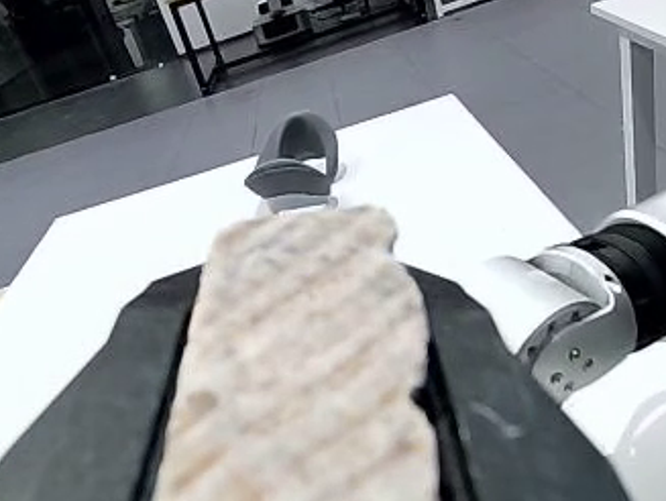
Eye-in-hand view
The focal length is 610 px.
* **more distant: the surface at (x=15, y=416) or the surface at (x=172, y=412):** The surface at (x=15, y=416)
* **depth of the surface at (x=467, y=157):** 0.818 metres
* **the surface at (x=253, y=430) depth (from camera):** 0.063 metres
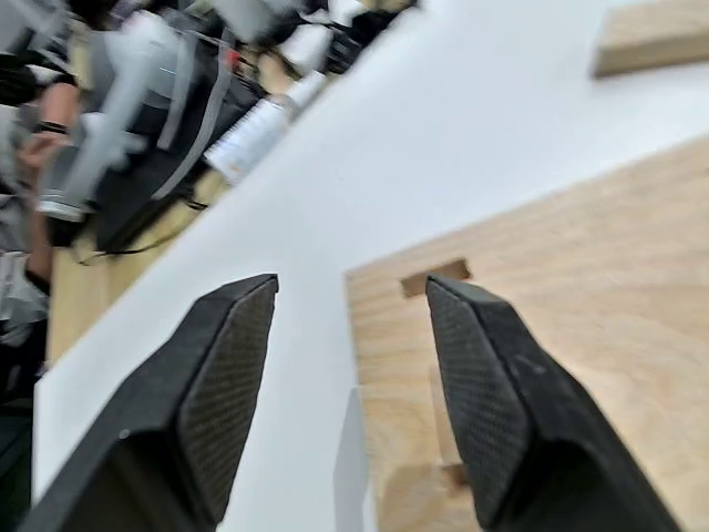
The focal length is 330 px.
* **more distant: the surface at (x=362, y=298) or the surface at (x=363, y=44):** The surface at (x=363, y=44)
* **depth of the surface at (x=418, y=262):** 0.181 metres
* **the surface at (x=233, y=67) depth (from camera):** 0.458 metres
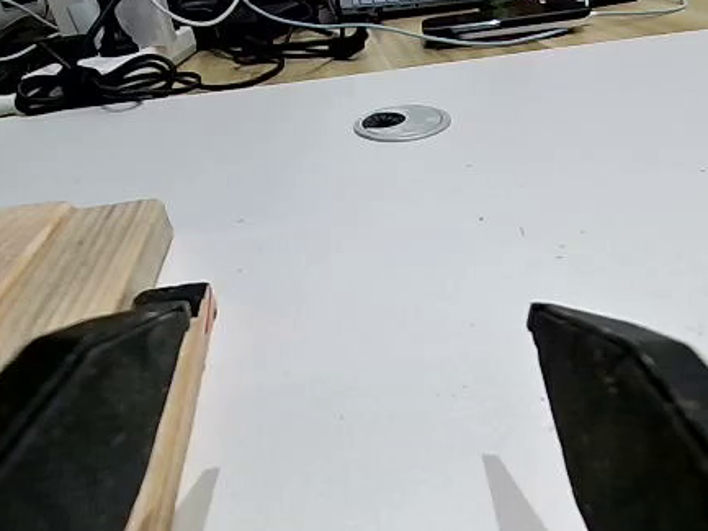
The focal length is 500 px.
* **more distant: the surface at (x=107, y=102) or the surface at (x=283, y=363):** The surface at (x=107, y=102)
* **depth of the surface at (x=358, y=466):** 0.121 metres
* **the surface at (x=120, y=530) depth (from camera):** 0.074 metres
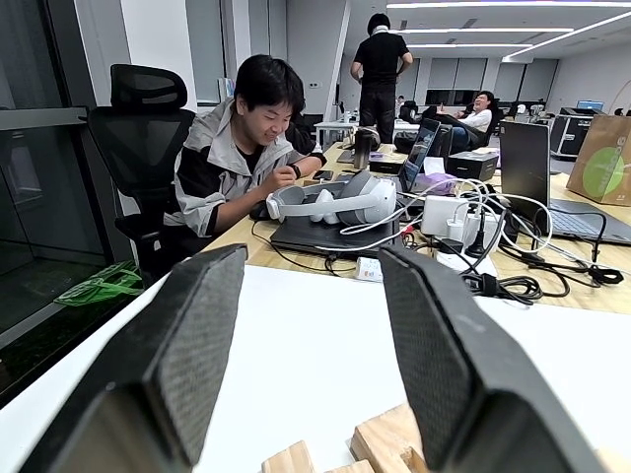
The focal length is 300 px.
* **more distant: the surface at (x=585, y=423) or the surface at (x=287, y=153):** The surface at (x=287, y=153)
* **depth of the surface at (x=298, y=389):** 0.301 metres
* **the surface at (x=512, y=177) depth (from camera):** 0.881 metres
